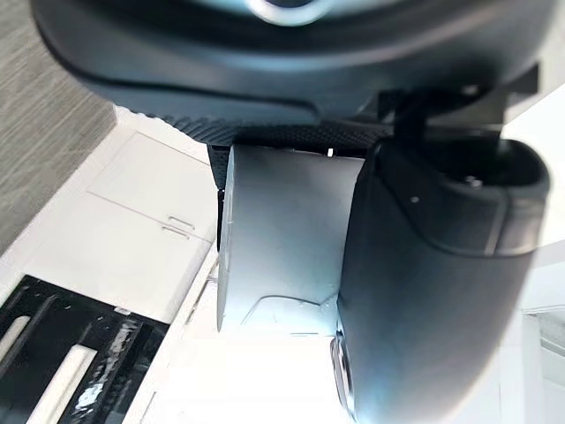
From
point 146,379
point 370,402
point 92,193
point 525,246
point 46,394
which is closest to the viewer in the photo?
point 525,246

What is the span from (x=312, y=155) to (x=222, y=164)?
0.132 feet

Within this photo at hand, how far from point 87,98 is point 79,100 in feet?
0.166

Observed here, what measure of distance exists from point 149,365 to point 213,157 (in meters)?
1.275

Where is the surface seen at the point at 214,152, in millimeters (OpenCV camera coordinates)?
(-30, -28, 98)

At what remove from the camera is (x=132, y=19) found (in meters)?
0.036

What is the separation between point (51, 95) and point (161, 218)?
61.2 centimetres

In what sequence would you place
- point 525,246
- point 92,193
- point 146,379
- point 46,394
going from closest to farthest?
point 525,246 < point 46,394 < point 146,379 < point 92,193

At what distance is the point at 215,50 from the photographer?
0.124 ft

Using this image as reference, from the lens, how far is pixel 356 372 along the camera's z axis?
0.214ft

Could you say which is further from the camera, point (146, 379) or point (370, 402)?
point (146, 379)

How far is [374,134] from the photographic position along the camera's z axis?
0.233ft

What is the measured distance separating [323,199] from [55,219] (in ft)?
4.985

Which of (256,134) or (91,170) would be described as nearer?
(256,134)

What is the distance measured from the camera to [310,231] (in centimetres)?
7.6

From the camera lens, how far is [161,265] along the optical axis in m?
1.230

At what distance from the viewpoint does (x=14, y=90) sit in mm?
819

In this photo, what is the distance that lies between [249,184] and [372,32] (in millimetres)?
49

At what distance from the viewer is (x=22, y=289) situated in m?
1.036

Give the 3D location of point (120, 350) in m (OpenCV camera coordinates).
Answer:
(-0.709, 0.496, 1.072)

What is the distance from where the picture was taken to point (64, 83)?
3.295 feet

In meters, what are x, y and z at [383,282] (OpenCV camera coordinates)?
(0.017, 0.011, 0.052)

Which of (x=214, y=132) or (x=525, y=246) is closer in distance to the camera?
(x=525, y=246)
